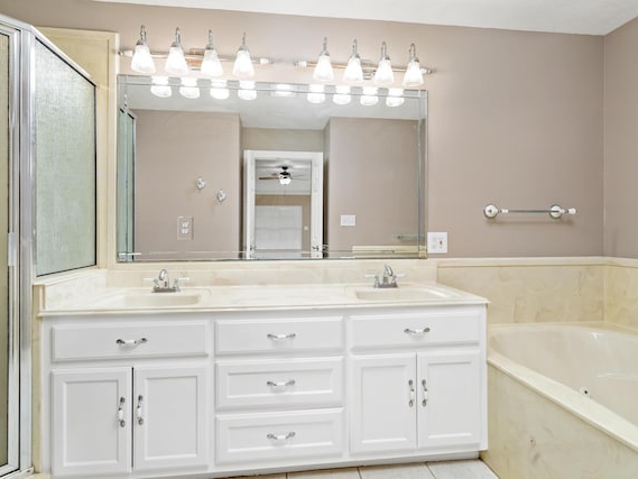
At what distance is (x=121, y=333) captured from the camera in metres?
1.50

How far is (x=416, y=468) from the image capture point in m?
1.72

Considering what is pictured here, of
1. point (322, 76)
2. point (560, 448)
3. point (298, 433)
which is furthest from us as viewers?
point (322, 76)

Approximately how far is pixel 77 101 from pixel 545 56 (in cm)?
264

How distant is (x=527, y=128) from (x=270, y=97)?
5.09 ft

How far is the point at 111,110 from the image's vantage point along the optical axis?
1.98 meters

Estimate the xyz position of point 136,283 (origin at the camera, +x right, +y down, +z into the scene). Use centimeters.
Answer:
(-98, 24, 200)

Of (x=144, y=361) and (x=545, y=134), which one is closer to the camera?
(x=144, y=361)

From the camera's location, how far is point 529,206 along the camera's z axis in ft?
7.54

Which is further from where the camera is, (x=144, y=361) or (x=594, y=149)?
(x=594, y=149)

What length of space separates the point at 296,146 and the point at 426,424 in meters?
1.56

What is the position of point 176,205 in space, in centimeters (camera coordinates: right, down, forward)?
(-78, -18, 204)

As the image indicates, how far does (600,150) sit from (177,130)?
253cm

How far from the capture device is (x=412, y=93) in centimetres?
222

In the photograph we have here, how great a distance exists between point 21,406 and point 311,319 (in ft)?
3.86

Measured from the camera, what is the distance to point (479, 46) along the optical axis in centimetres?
226

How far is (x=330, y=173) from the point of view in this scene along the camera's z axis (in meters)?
2.16

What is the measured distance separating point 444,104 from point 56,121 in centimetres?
203

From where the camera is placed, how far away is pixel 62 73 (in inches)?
66.6

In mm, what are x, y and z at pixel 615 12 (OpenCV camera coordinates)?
(1644, -1259, 2115)

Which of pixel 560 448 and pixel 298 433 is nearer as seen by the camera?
pixel 560 448

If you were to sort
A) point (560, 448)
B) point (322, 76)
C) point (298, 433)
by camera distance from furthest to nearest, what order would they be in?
point (322, 76)
point (298, 433)
point (560, 448)

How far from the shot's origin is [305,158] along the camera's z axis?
2.14 metres
